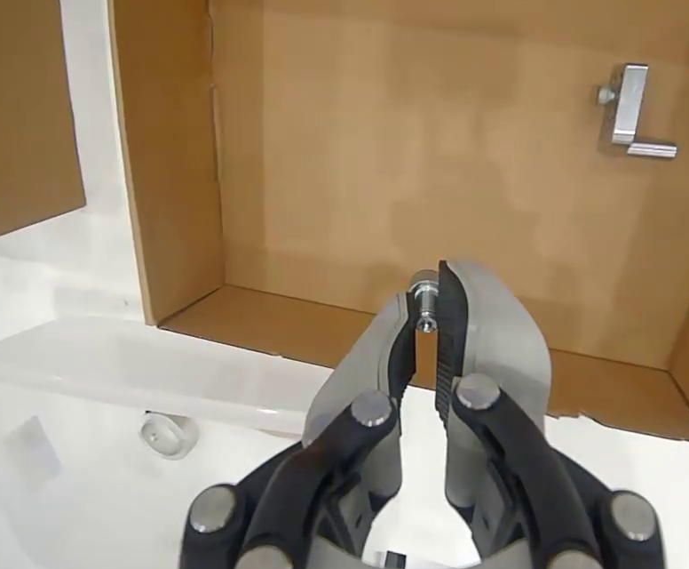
Can you measure the L-shaped bracket seen at (636, 114) to the small metal pin seen at (422, 284)?
Approximately 14.7 centimeters
how far is it point (10, 54) to point (533, 534)
Approximately 34.4 centimeters
I'd like the distance from the camera to the L-shaped bracket seen at (636, 114).
Approximately 17.8 centimeters
Taking depth into account, what's the distance between point (274, 329) and point (292, 240)?
Approximately 5.9 centimeters
